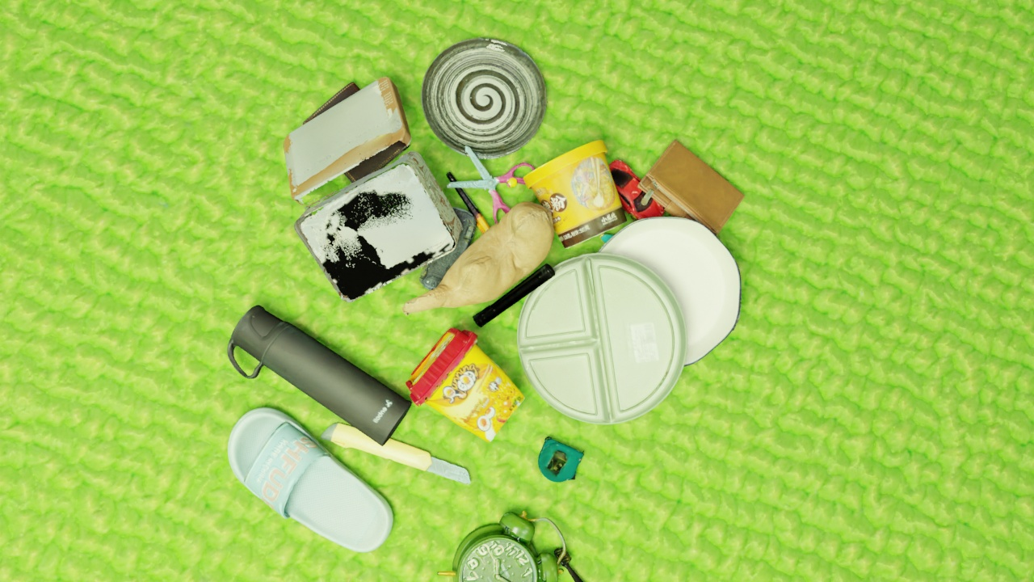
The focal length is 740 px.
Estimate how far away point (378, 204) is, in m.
0.896
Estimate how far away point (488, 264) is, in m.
0.920
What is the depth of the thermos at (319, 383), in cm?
97.1
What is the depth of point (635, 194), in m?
1.032
